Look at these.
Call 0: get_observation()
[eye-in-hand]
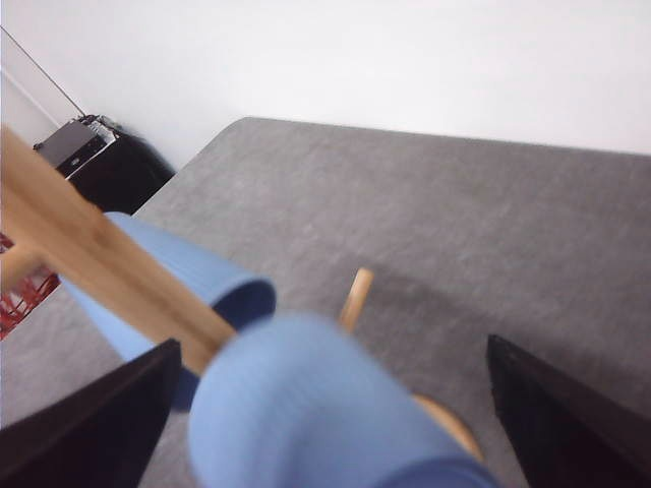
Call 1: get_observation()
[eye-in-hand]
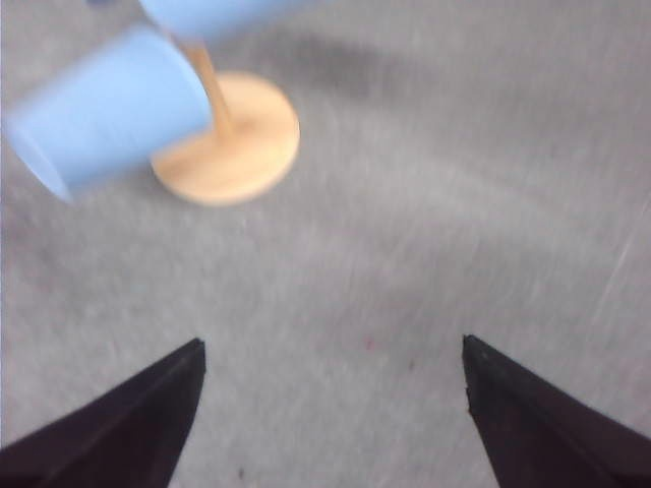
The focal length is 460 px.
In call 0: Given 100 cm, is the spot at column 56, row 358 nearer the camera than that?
Yes.

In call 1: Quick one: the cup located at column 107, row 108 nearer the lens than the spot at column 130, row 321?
Yes.

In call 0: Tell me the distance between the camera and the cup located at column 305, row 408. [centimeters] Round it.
About 14 cm.

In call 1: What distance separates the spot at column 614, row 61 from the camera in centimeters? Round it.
About 49 cm.

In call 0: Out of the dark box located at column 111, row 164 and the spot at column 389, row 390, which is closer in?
The spot at column 389, row 390.

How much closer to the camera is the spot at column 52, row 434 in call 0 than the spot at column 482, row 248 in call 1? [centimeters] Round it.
33 cm.

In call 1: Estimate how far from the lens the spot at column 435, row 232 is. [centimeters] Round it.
About 41 cm.

